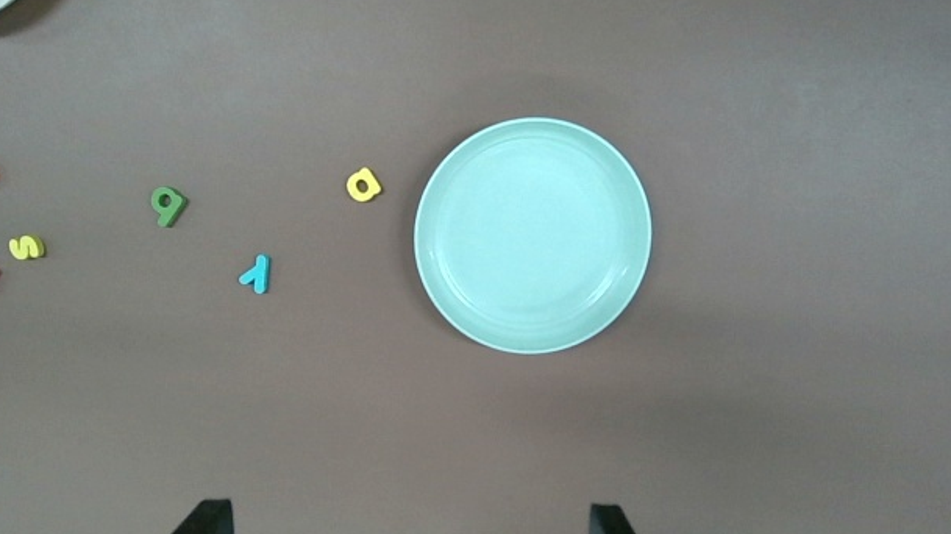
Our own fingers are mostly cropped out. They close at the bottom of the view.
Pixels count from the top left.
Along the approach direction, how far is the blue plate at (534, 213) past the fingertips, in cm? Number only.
36.9
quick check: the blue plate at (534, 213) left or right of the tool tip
right
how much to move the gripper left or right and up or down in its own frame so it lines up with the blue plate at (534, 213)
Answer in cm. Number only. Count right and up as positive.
[8.1, 9.0]
